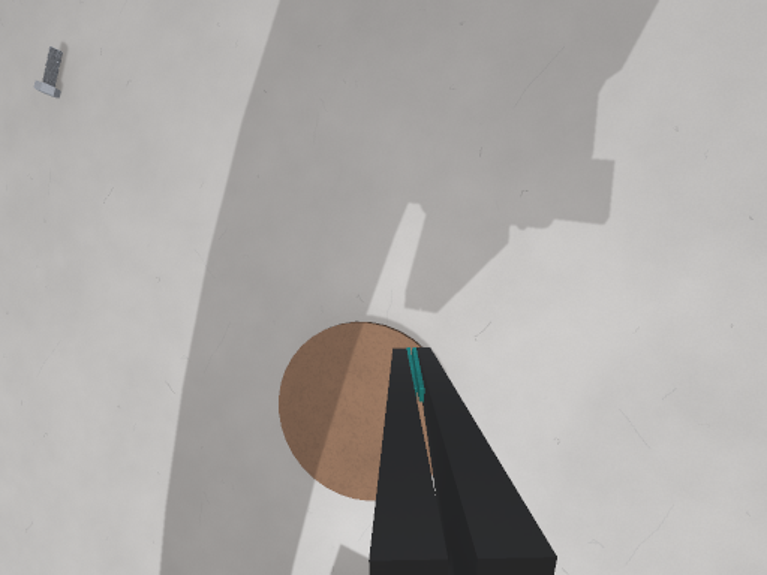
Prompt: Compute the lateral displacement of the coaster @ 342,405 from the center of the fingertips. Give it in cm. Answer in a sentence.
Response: Centering the tool tip on the coaster @ 342,405 calls for a sideways translation of 3.3 centimetres left.

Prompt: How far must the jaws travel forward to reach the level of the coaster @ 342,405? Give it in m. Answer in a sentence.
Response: The forward distance from the fingertips along the approach axis to the coaster @ 342,405 is 0.015 metres.

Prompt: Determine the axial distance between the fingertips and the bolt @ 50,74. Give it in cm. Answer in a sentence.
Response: The forward offset of the bolt @ 50,74 from the gripper's fingertips along the gripper's pointing direction is 9.8 centimetres.

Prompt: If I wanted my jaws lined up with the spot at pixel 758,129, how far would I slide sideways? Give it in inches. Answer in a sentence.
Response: The left/right gap between the gripper fingers and the spot at pixel 758,129 measures 5.4 inches right.

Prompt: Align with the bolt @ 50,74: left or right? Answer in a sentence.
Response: Relative to the end effector, the bolt @ 50,74 falls on the left.

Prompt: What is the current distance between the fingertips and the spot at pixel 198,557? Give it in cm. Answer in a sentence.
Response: Measured from the fingertips, the spot at pixel 198,557 is 18.5 centimetres away.

